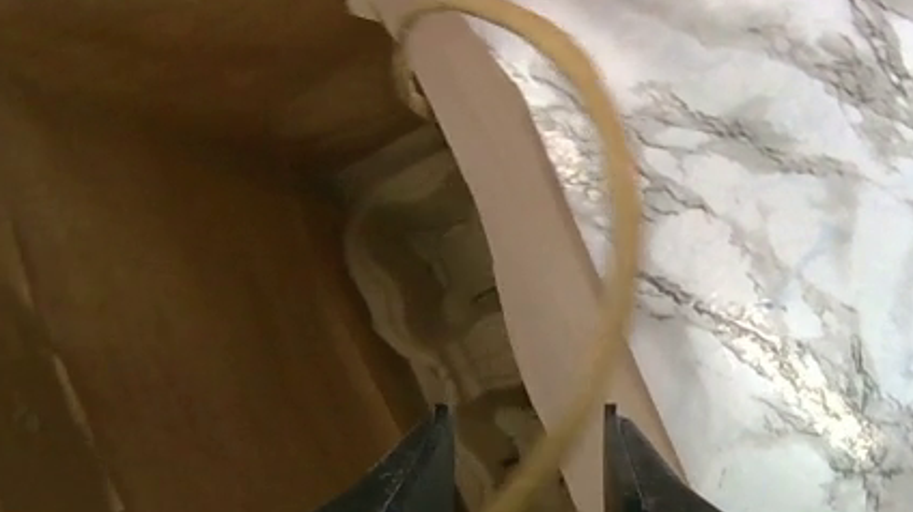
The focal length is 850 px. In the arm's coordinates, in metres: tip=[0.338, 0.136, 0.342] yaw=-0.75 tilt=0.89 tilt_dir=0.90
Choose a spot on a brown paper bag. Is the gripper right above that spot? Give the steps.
Brown paper bag: pixel (54, 207)
Going straight down, the gripper lands at: (609, 370)
Gap right in the picture ~ -0.177 m
Gap up in the picture ~ 0.064 m
Picture right, in the arm's axes = (cos(yaw), sin(yaw)) = (cos(-0.75), sin(-0.75)) = (0.732, -0.682)
Picture up, in the arm's axes = (-sin(yaw), cos(yaw)) = (0.682, 0.732)
Move = gap right * picture right + gap up * picture up = -0.177 * (0.732, -0.682) + 0.064 * (0.682, 0.732) = (-0.086, 0.168) m
Goal = tip + move = (0.338, 0.136) + (-0.086, 0.168) = (0.252, 0.304) m
Distance to move = sqrt((-0.086)**2 + 0.168**2) = 0.189 m
Lined up (within 0.02 m)? 0.189 >= 0.02, so no
